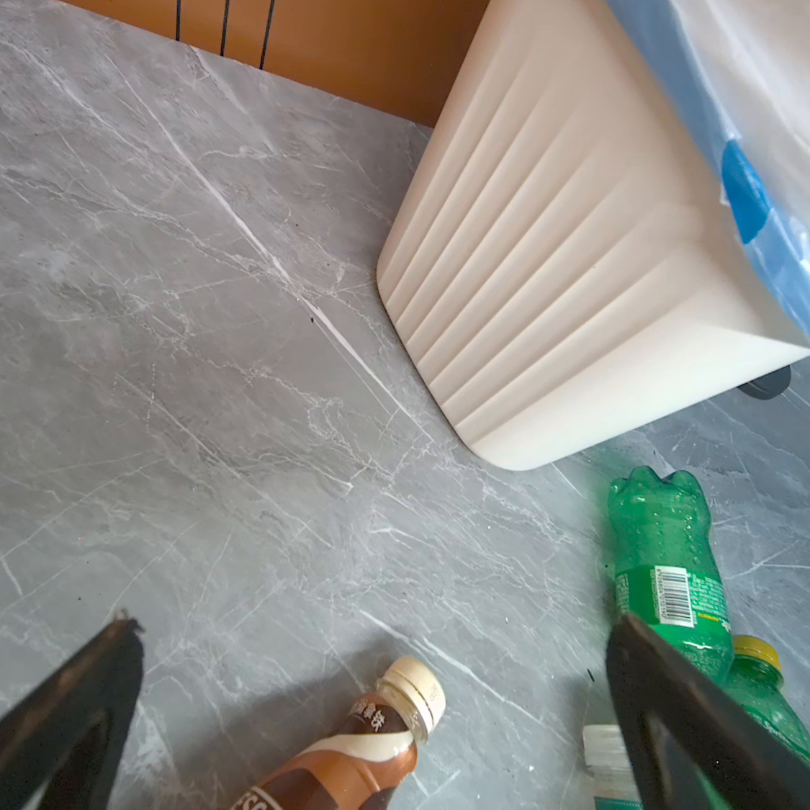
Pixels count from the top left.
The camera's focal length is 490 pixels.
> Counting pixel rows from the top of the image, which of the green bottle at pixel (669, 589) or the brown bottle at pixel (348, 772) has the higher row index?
the brown bottle
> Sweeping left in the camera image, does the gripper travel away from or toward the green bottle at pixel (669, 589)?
away from
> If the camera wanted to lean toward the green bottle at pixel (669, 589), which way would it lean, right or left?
right
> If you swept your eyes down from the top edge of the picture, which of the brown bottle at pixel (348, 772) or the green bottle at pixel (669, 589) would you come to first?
the green bottle
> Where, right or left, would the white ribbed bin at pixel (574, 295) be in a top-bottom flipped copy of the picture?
right
